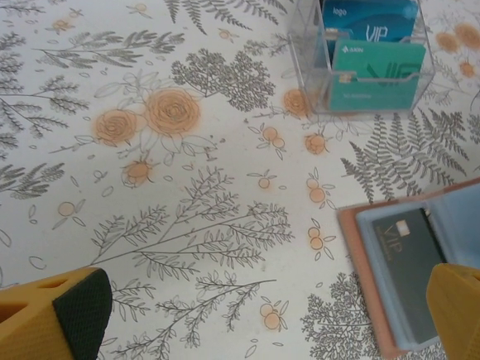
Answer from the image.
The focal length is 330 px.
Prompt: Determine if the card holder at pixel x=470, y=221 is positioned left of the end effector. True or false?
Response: False.

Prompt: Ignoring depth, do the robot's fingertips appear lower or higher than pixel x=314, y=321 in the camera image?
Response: Higher.

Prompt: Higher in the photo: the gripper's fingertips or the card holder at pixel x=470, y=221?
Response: The card holder at pixel x=470, y=221.

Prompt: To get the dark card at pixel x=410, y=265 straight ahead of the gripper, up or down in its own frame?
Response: down

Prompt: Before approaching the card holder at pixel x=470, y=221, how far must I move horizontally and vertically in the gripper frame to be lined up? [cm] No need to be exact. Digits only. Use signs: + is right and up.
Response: +16, -8

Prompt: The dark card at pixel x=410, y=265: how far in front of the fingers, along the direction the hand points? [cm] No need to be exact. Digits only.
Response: 11

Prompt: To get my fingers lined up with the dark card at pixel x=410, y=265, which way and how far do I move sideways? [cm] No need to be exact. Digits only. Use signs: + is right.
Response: +11

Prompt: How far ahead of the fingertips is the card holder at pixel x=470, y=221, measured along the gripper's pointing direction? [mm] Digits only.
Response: 141

